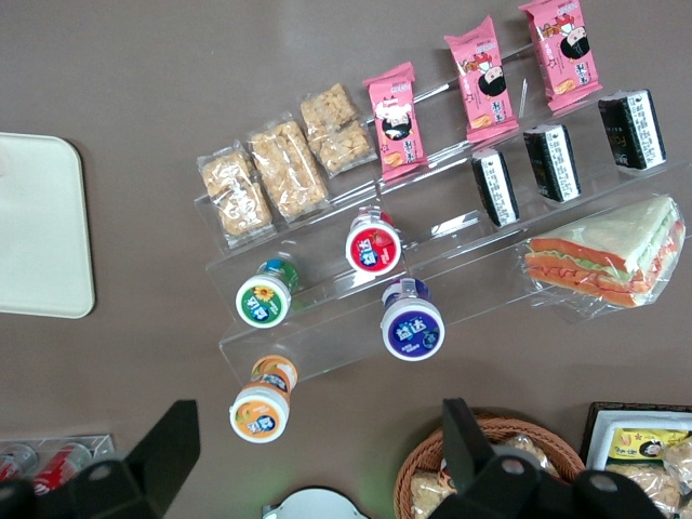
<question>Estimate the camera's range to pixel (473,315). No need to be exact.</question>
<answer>0.58 meters.</answer>
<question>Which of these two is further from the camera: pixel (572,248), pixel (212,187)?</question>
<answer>Pixel (212,187).</answer>
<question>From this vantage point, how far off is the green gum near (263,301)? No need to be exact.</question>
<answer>0.43 meters.</answer>
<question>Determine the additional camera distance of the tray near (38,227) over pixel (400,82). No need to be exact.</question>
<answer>0.13 meters.</answer>
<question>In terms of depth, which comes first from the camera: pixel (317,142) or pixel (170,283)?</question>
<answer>Pixel (317,142).</answer>
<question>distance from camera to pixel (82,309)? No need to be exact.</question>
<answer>0.63 meters.</answer>
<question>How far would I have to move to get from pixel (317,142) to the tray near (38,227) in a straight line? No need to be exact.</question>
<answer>0.43 meters.</answer>
